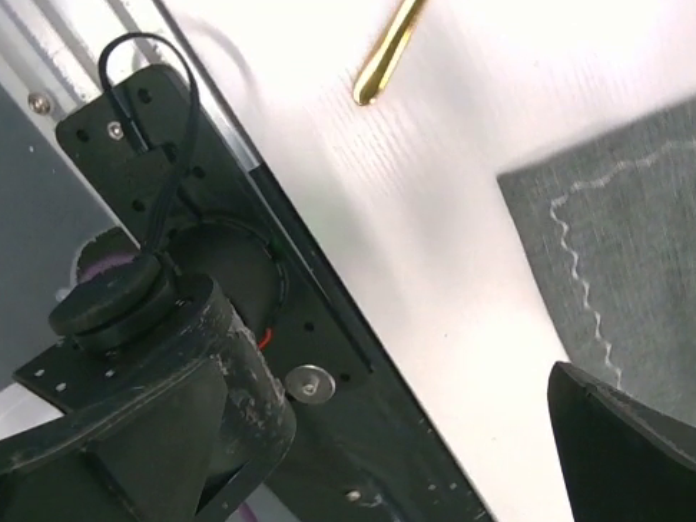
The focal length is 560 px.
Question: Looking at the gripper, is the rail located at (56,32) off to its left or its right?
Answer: Left.

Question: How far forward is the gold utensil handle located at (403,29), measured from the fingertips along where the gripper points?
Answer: 0.160 m.

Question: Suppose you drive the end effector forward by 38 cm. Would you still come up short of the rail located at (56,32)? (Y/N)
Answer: N.

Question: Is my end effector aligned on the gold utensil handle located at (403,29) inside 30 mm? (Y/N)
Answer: Y.

